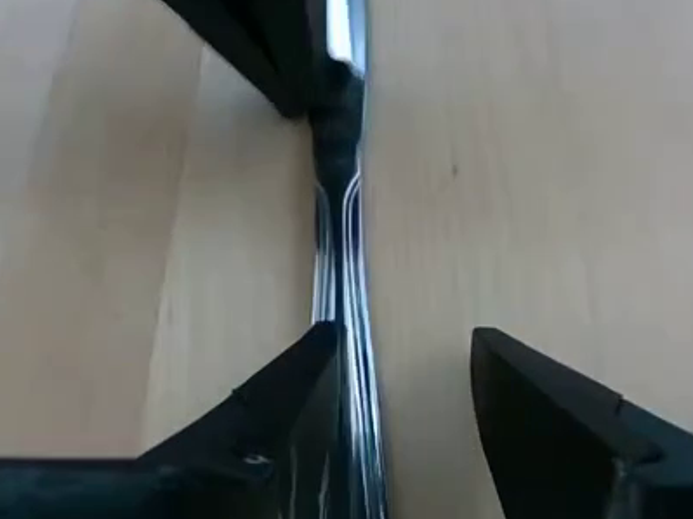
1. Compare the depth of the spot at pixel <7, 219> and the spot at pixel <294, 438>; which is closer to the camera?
Closer: the spot at pixel <294, 438>
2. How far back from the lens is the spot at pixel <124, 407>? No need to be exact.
0.12 meters.
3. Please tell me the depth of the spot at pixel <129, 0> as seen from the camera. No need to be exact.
The spot at pixel <129, 0> sits about 0.16 meters away.
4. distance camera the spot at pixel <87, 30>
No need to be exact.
Looks like 0.16 meters.
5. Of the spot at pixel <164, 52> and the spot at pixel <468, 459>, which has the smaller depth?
The spot at pixel <468, 459> is nearer.
